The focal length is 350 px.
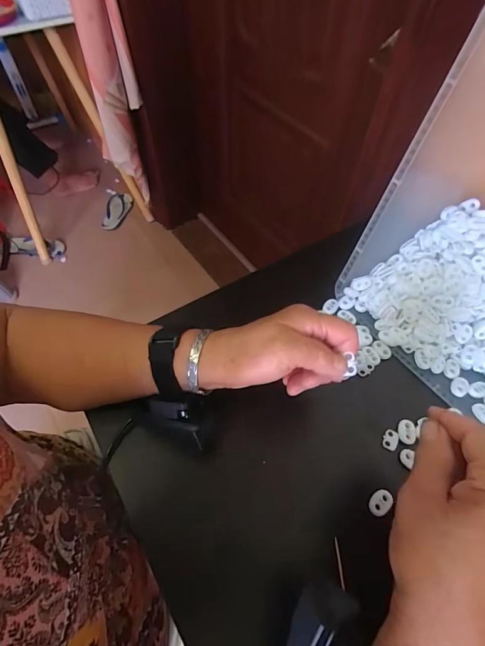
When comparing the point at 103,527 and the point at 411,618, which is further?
the point at 103,527

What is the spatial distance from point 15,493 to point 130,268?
141.2 cm

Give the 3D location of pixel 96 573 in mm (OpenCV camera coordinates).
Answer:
(-124, 211, 298)

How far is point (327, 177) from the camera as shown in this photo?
110.2 centimetres

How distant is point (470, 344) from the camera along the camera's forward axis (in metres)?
0.373

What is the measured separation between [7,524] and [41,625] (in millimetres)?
62

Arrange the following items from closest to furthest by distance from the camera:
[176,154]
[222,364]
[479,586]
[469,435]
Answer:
[479,586]
[469,435]
[222,364]
[176,154]

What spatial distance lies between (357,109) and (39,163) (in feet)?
3.959

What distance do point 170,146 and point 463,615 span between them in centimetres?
150.9

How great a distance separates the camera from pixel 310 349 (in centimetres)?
25.3

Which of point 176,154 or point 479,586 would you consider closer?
point 479,586

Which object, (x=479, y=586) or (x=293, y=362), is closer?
(x=479, y=586)

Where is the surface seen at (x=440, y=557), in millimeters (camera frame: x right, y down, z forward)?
(100, 119, 178)

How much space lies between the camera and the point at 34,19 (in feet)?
3.128

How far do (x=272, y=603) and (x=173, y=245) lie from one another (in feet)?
4.650

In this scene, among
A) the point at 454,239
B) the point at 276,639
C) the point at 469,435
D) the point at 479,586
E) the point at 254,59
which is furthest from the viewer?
the point at 254,59

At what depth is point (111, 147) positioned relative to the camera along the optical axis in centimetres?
116.4

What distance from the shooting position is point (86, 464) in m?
0.381

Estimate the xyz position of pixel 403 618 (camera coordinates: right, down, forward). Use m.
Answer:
(0.082, 0.151, 0.180)

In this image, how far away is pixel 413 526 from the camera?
19.4cm

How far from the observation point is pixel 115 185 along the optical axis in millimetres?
1660

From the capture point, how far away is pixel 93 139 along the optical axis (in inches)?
74.64

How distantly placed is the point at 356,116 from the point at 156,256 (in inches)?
39.61
